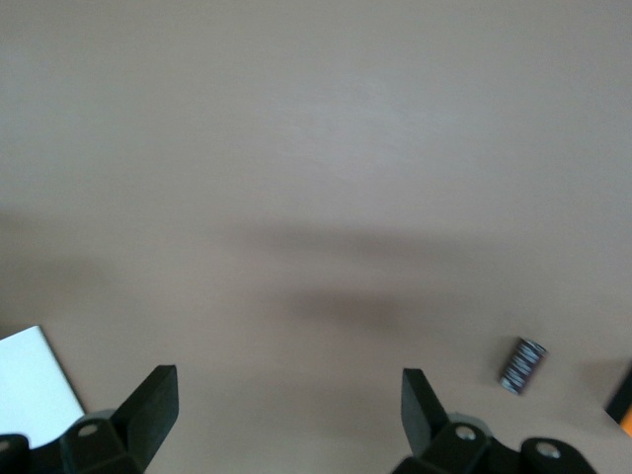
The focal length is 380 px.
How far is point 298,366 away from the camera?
0.498m

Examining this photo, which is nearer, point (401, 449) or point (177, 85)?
point (177, 85)

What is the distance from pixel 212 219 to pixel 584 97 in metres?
0.443

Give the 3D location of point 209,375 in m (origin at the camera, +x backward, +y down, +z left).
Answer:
(-0.515, 0.186, 0.147)

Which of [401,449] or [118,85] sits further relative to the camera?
[401,449]

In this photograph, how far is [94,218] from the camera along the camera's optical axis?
49.6cm

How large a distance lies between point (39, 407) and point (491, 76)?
0.691 meters

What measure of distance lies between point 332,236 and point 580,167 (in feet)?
0.942

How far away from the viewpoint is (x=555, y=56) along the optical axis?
0.404 m

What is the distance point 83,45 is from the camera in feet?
1.506

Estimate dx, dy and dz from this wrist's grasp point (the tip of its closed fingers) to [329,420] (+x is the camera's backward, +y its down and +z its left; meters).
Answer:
(-0.342, 0.182, -0.025)

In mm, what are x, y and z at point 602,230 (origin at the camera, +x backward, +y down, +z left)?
(-428, -9, -321)

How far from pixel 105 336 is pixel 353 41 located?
0.496 m

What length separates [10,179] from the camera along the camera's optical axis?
0.499 metres

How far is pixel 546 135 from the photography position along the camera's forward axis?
0.418 metres

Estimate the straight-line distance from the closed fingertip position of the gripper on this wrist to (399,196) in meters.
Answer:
0.321

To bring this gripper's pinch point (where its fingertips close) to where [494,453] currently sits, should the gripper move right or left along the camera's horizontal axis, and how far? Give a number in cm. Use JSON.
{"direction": "right", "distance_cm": 5.8}

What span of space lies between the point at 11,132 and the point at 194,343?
360 mm

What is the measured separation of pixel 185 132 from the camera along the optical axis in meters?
0.463

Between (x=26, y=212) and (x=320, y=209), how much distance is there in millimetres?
395

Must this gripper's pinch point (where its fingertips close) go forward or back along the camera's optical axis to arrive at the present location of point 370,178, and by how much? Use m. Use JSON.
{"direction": "forward", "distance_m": 0.283}

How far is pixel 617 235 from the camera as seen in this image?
42.7 centimetres

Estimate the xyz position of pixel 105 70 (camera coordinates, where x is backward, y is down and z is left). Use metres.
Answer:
(-0.461, -0.205, 0.260)

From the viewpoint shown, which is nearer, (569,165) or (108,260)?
(569,165)

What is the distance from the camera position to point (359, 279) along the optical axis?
469mm
